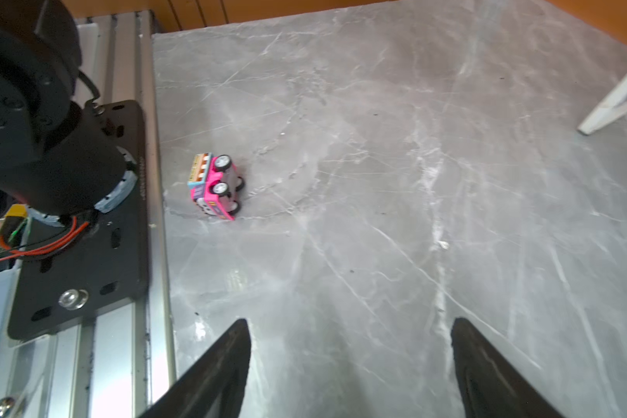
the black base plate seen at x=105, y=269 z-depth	18 centimeters
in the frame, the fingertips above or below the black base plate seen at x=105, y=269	below
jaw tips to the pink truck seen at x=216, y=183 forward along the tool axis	12 centimeters
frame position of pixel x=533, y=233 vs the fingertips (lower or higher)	higher
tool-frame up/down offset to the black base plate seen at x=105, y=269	4 centimeters down
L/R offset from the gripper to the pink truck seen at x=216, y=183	10 centimeters left
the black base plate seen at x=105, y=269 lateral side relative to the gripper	left
